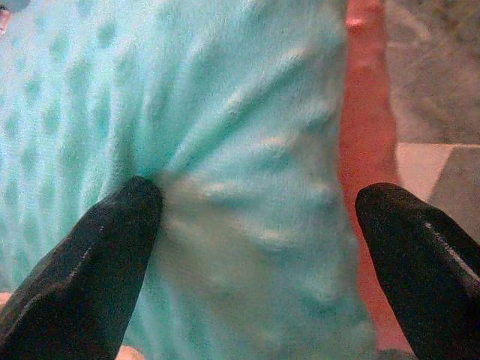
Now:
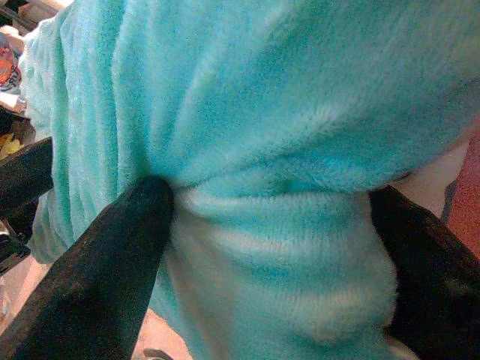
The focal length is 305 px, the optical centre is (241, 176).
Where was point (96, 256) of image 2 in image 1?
on the gripper
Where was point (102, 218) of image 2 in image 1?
on the gripper
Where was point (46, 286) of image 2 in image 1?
on the gripper
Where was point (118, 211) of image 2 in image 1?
on the gripper
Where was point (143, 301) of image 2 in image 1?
on the gripper
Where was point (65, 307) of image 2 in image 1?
on the gripper
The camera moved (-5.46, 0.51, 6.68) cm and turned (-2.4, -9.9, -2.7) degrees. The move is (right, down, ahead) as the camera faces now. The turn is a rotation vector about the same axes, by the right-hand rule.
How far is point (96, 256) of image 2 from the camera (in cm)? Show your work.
Same point in image 1: it moves with the camera, so can't triangulate
Depth by eye ≈ 6.2 cm
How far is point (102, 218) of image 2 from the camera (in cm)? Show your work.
Same point in image 1: it moves with the camera, so can't triangulate
Depth by eye ≈ 7.3 cm
